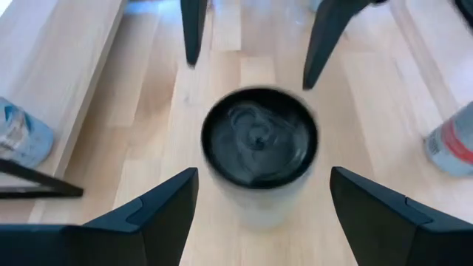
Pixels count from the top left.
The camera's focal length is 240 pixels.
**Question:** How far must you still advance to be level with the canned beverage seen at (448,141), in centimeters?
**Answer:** roughly 11.1 cm

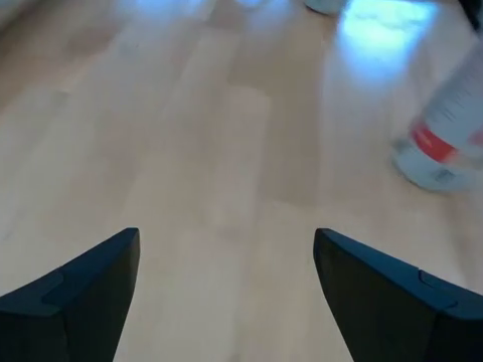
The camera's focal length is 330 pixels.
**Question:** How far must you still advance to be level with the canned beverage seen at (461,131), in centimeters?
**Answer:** roughly 11.2 cm

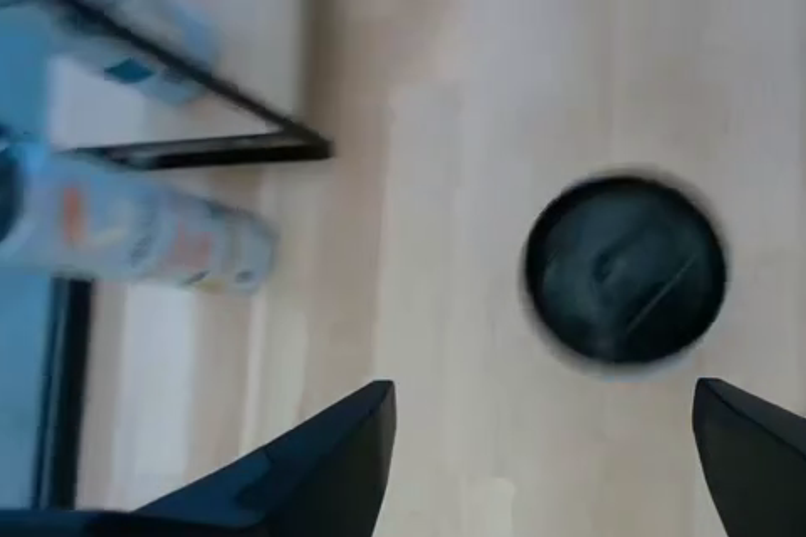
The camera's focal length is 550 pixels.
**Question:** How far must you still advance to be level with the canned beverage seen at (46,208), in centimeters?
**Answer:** roughly 12.4 cm

